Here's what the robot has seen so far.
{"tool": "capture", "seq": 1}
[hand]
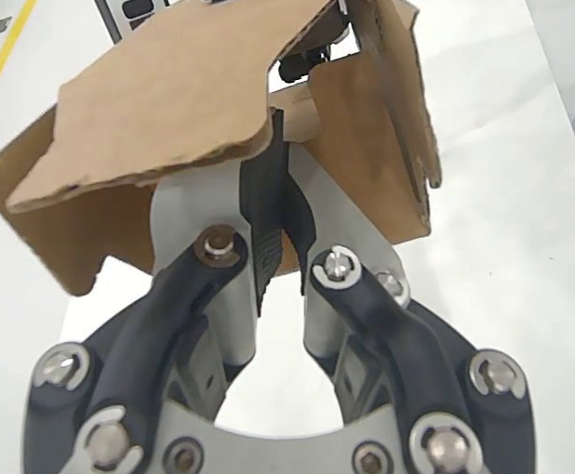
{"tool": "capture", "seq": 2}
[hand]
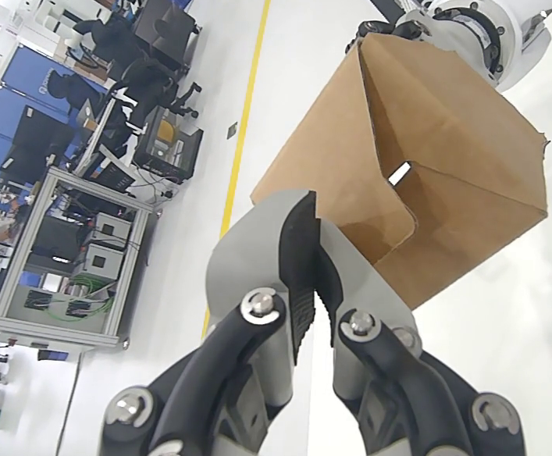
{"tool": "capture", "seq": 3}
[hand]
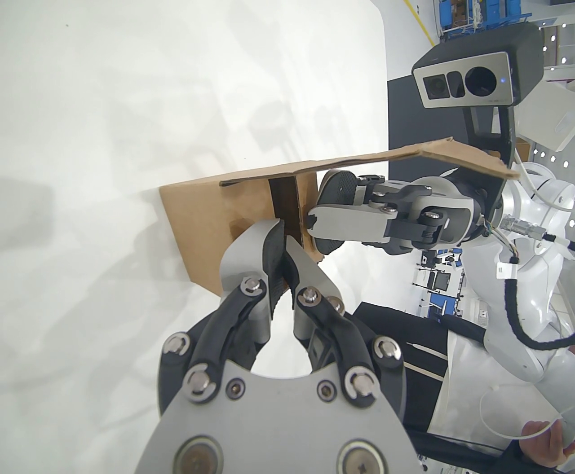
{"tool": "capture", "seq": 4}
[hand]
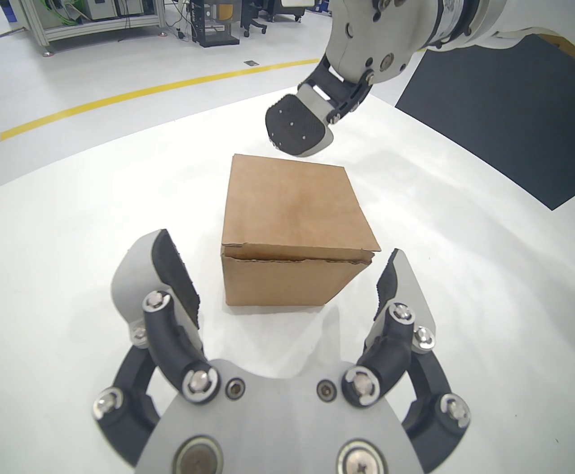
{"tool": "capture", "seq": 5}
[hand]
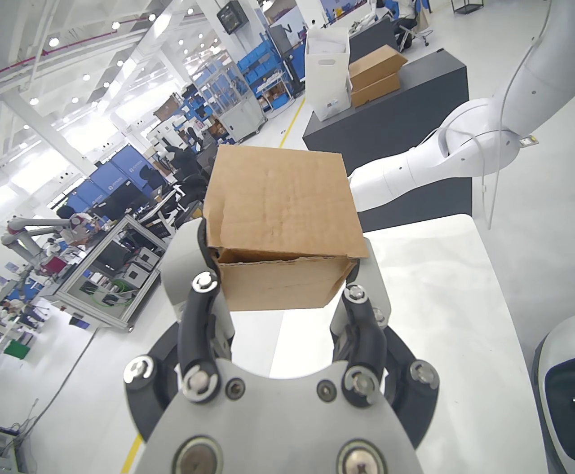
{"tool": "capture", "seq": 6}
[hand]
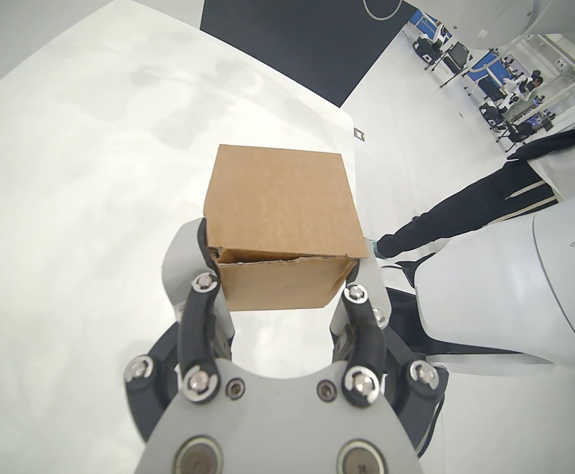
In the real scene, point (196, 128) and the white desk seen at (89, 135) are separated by 146 millimetres, point to point.
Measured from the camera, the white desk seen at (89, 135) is 270 millimetres away.
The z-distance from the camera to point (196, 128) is 346 millimetres.
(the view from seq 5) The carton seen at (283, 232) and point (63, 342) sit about 5718 millimetres from each other.
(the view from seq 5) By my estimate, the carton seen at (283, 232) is 106 millimetres from the camera.
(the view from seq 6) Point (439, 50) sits 4451 millimetres from the camera.
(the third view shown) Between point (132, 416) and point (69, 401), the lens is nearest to point (69, 401).
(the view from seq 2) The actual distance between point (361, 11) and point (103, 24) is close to 2674 millimetres.
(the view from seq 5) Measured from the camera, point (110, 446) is 1561 millimetres away.
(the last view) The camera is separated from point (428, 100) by 3464 millimetres.
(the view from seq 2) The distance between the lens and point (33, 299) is 2722 millimetres.
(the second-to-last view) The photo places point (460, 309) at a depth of 487 millimetres.
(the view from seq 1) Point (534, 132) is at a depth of 462 millimetres.
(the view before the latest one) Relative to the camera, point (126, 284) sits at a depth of 2686 millimetres.
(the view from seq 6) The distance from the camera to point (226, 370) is 62 millimetres.
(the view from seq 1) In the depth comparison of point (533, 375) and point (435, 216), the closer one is point (533, 375).
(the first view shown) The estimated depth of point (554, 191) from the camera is 439 millimetres.
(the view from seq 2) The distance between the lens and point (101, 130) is 2857 millimetres.
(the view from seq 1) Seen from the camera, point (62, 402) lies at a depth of 76 millimetres.
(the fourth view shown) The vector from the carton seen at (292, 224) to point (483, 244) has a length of 300 millimetres.
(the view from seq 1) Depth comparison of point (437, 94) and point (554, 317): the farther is point (437, 94).
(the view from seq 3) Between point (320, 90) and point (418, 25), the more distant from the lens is point (418, 25).
